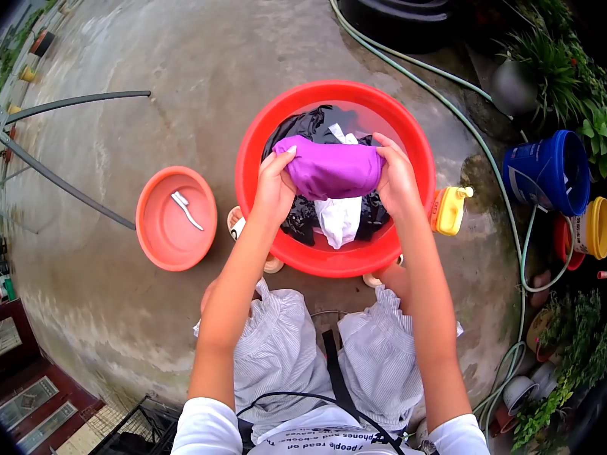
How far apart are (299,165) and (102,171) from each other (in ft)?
4.396

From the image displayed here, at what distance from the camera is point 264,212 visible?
0.308 metres

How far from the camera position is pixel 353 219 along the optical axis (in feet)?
2.350

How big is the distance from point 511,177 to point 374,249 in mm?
701

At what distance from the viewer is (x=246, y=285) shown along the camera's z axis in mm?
319

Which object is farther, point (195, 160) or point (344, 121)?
point (195, 160)

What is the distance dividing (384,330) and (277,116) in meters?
0.645

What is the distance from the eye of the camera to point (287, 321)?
464 mm

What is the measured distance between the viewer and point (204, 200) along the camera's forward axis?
83.5 cm

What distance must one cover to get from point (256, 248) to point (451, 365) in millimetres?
326

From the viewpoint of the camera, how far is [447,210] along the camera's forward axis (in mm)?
599

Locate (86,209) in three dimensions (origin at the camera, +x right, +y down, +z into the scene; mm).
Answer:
(-1423, -113, 1029)

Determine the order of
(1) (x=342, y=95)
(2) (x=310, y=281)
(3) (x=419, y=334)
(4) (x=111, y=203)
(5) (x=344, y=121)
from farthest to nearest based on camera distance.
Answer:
1. (4) (x=111, y=203)
2. (2) (x=310, y=281)
3. (5) (x=344, y=121)
4. (1) (x=342, y=95)
5. (3) (x=419, y=334)

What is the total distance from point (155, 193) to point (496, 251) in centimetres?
143.3

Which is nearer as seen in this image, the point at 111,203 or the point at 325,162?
the point at 325,162

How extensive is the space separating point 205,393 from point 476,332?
3.563 feet

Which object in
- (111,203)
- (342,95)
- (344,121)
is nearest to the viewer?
(342,95)

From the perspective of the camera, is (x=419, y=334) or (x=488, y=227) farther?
(x=488, y=227)

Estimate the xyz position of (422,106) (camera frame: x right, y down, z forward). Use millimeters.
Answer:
(475, -477, 748)

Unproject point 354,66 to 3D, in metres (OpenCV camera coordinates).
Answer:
(0.213, -0.661, 0.776)

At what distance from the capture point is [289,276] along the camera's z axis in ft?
2.748

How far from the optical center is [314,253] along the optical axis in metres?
0.763

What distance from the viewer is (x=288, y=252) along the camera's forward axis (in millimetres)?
759
